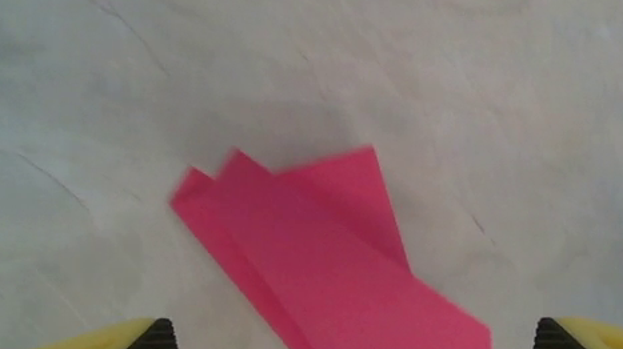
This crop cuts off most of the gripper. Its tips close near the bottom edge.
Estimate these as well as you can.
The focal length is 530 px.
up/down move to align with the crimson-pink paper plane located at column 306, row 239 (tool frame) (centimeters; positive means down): 4.4
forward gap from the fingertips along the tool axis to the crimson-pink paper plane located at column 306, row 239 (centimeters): 9.2
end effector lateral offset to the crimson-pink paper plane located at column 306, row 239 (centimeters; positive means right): -1.7
